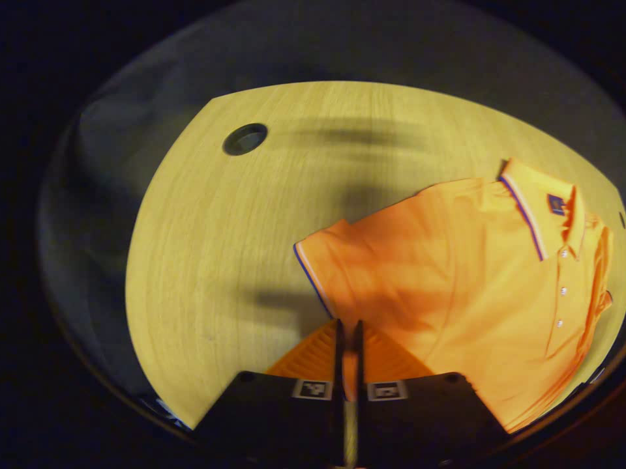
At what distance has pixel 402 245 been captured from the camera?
15.1cm

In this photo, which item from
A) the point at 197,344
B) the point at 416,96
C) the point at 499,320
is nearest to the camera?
the point at 499,320

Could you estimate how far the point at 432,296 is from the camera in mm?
133

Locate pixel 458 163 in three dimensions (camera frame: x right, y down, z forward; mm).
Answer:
(142, -84, 161)

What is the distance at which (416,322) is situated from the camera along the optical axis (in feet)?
0.42

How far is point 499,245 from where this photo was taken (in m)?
0.13

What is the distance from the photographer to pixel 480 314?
4.71 inches

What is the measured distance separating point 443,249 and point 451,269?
0.02m

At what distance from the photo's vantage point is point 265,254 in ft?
0.56

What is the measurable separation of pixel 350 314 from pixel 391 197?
113 millimetres

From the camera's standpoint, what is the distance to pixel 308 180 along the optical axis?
0.18 m

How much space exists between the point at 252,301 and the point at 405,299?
4.86 inches

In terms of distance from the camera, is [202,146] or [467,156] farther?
[202,146]

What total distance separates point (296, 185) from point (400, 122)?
5.66 inches

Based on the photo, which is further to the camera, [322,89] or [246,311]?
[322,89]

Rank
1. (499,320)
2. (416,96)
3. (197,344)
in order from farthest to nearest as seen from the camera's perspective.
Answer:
(416,96)
(197,344)
(499,320)

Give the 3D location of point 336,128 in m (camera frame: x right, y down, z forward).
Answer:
(0.020, -0.129, 0.196)

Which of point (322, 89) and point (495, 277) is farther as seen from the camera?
point (322, 89)

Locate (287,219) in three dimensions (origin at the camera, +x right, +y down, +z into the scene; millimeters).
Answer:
(-21, -14, 175)

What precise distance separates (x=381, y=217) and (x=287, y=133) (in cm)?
14.7

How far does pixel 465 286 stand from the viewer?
0.429 ft

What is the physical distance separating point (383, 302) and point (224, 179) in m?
0.20

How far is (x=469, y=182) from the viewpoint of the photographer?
0.512ft
